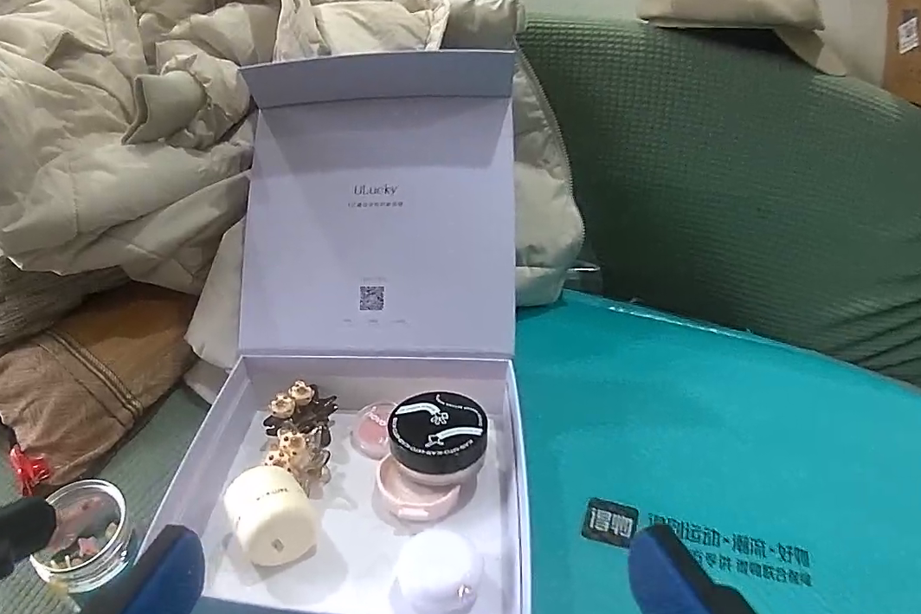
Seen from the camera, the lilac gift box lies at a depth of 42 cm.
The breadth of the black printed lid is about 7 cm.
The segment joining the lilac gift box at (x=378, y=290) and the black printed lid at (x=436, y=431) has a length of 13 cm.
